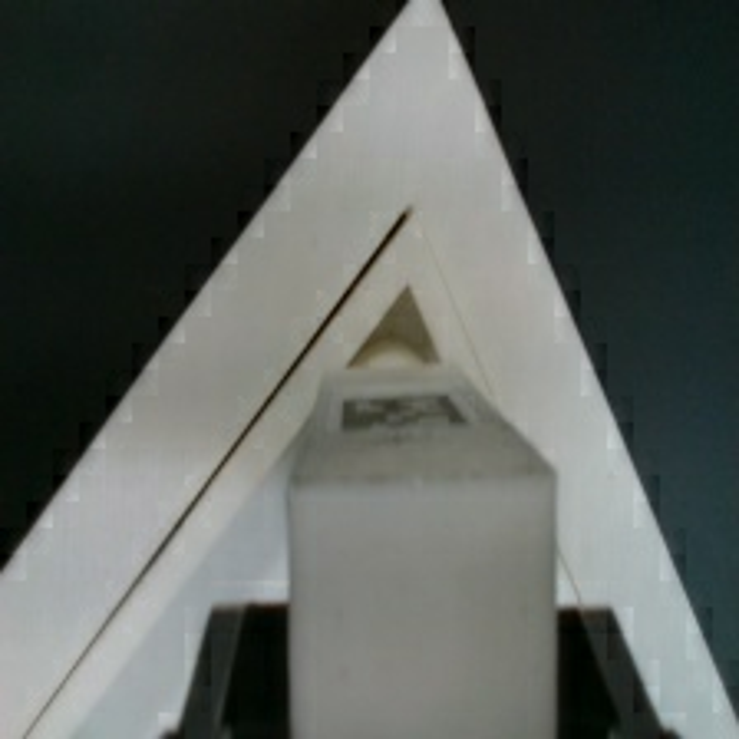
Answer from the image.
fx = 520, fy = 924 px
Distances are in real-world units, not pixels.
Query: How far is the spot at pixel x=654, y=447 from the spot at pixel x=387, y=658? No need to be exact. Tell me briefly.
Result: Around 0.12 meters.
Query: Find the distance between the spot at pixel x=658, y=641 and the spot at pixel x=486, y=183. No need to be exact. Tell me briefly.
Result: Close to 0.07 meters.
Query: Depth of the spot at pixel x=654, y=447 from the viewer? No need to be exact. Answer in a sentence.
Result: Its depth is about 0.15 meters.
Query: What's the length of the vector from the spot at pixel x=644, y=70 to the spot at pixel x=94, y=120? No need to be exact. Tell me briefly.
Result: Around 0.15 meters.
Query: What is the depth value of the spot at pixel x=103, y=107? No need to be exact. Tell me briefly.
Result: Close to 0.14 meters.
